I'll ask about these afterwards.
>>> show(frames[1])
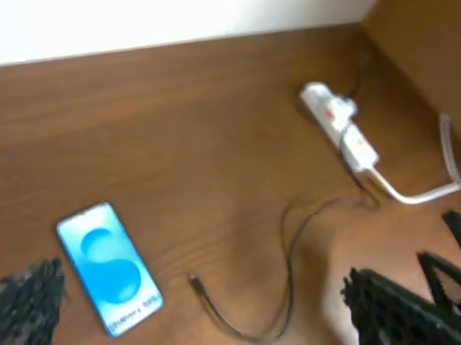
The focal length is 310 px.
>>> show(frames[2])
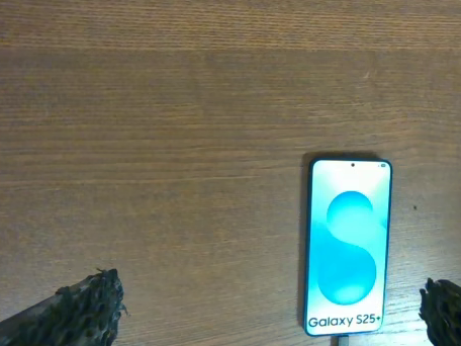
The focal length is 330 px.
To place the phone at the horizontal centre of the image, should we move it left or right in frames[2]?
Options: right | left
left
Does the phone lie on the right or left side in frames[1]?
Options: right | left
left
